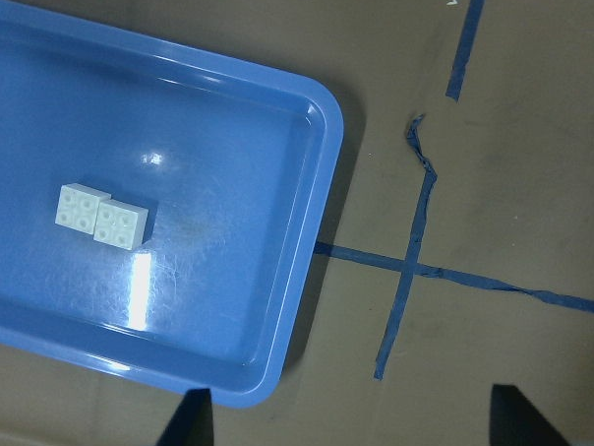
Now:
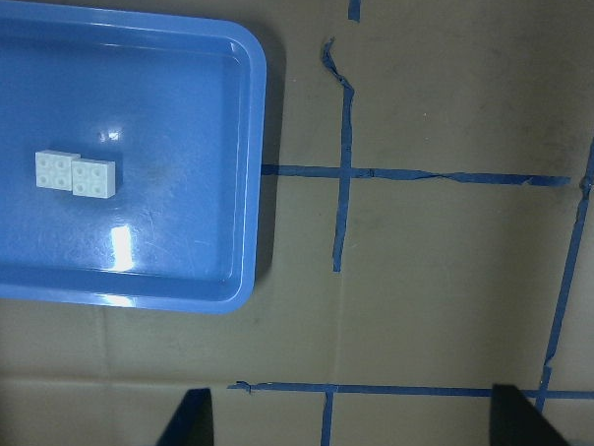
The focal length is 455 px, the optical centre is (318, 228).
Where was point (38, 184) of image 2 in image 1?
[57, 221]
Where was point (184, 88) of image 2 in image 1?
[242, 141]
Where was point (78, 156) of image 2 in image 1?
[108, 196]
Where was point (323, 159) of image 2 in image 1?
[385, 248]
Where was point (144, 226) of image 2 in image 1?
[165, 287]
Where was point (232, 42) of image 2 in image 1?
[308, 101]
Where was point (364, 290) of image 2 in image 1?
[406, 407]
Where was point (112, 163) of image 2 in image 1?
[145, 212]
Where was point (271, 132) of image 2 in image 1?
[332, 207]
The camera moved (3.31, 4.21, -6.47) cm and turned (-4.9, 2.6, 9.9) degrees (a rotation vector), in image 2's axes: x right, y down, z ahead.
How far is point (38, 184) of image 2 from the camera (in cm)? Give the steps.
Match in image 1: (57, 221)
Lens distortion: small
With the camera's turn undone = (57, 221) rotated by (4.9, -2.6, -9.9) degrees = (28, 230)
Parallax in y = 230 - 184 = 46 px
Pixels from centre = 230 - 228 = 2 px
Depth = (focal length * move down - pixels from centre * move ahead) / parallax = (455 * 4.21 - 2 * (-6.47)) / 46 = (1915.55 - (-12.94)) / 46 = 1928.49 / 46 = 41.9 cm
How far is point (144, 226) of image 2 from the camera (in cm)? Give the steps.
Match in image 1: (165, 287)
Lens distortion: small
With the camera's turn undone = (165, 287) rotated by (4.9, -2.6, -9.9) degrees = (153, 276)
Parallax in y = 276 - 226 = 50 px
Pixels from centre = 276 - 228 = 48 px
Depth = (focal length * move down - pixels from centre * move ahead) / parallax = (455 * 4.21 - 48 * (-6.47)) / 50 = (1915.55 - (-310.56)) / 50 = 2226.11 / 50 = 44.5 cm
